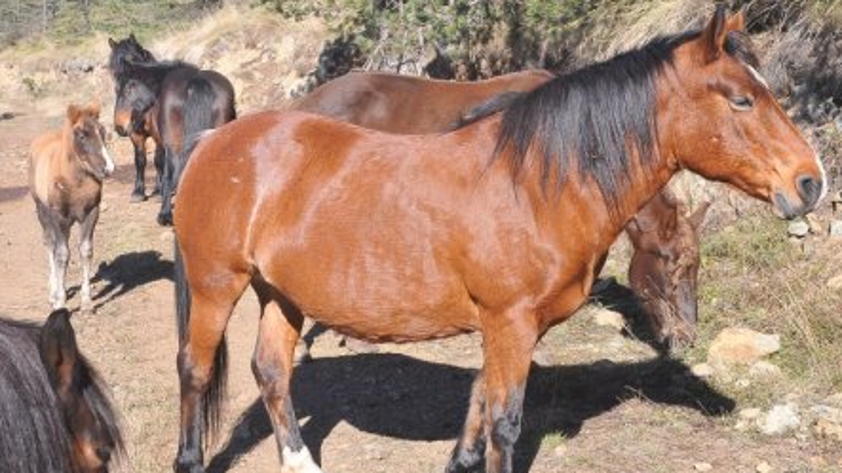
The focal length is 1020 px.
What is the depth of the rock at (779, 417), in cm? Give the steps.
Opposite edges: (757, 423), (801, 423)
Actual span ≈ 22.8 cm
Span in the image = 801 - 757 = 44 px
Depth = focal length × actual span / span in the image = 1020 × 22.8 / 44 = 528.5 cm
